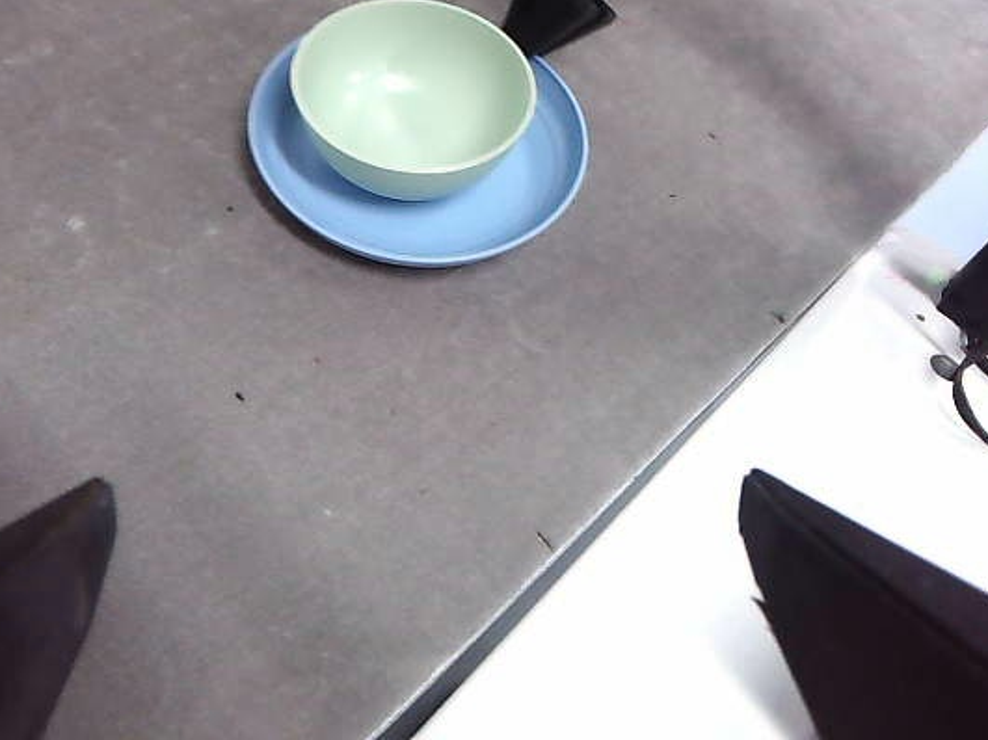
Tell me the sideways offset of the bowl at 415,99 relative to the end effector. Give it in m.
0.011 m to the left.
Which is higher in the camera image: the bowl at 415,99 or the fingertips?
The bowl at 415,99.
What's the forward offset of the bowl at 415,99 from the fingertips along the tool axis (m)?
0.441 m.
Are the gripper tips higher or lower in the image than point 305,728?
Higher.
